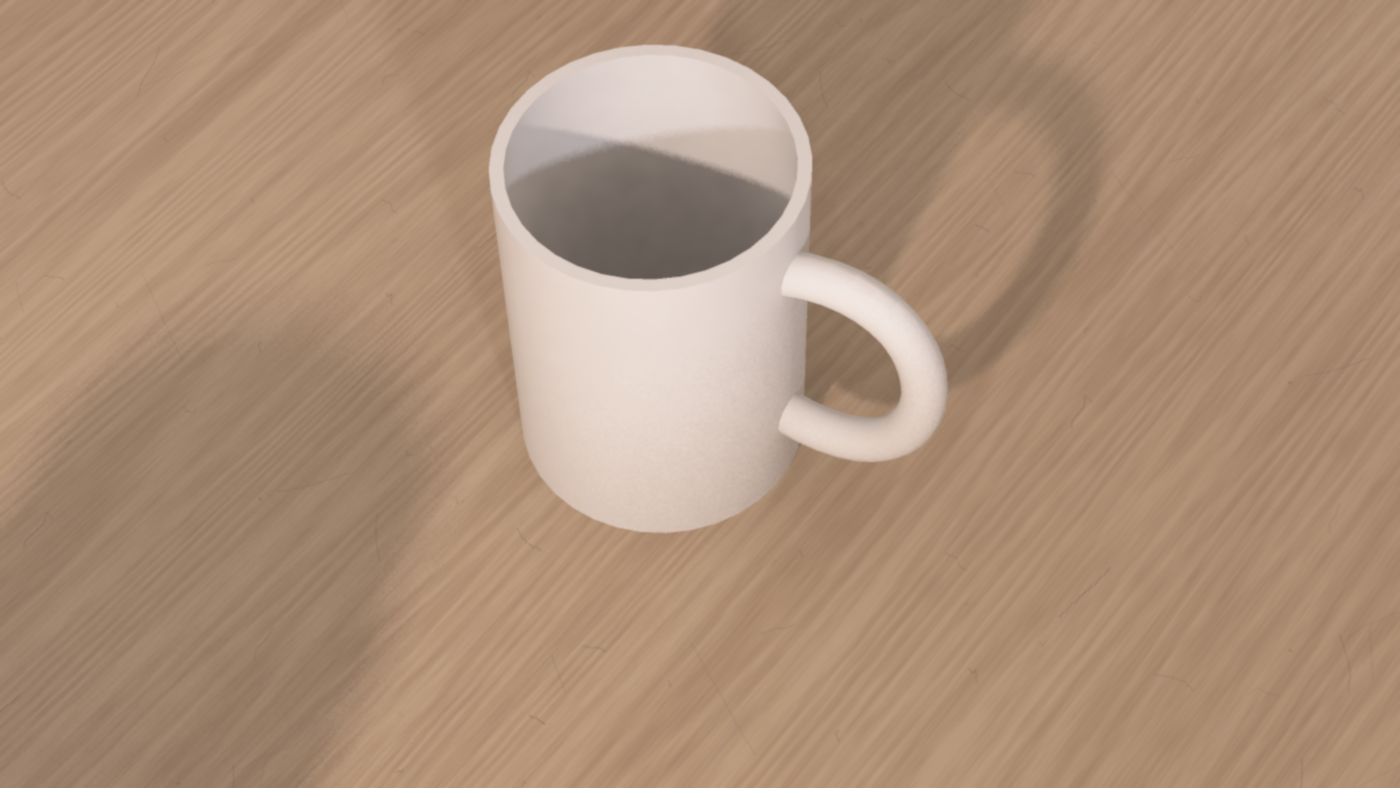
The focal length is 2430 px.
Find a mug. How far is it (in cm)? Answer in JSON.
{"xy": [695, 350], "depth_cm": 50.5}
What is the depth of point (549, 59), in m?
0.647
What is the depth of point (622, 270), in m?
0.582
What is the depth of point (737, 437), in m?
0.538
